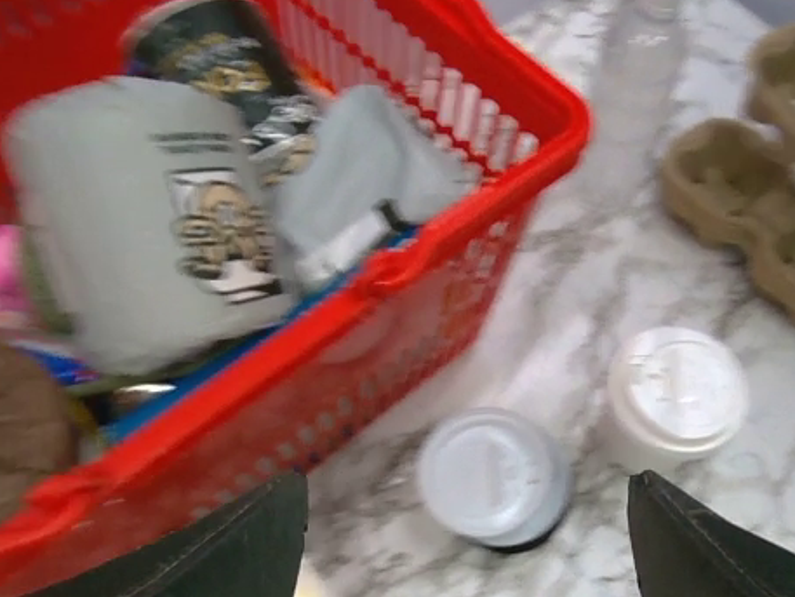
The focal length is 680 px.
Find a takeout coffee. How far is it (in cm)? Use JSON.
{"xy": [677, 392], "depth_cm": 42.4}
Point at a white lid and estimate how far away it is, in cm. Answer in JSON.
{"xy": [493, 481], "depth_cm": 47.6}
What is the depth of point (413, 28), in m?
0.401
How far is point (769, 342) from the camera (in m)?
0.586
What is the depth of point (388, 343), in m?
0.398
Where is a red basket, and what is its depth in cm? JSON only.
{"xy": [543, 94], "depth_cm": 35.4}
